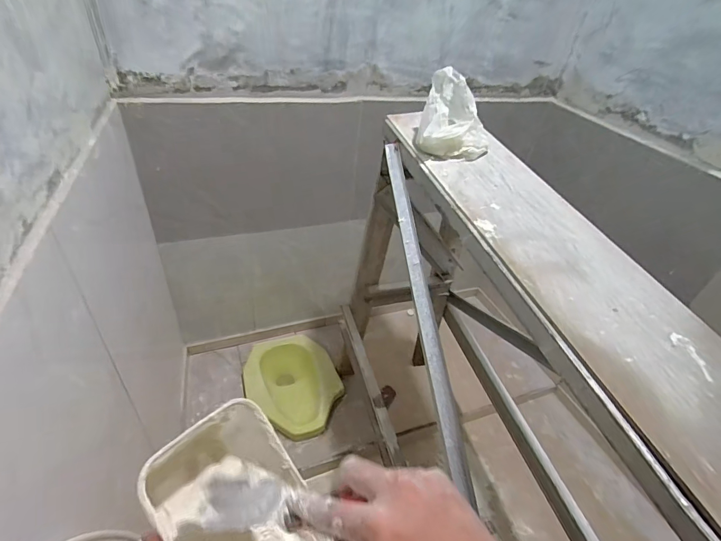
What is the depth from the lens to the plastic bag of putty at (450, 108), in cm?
80.3
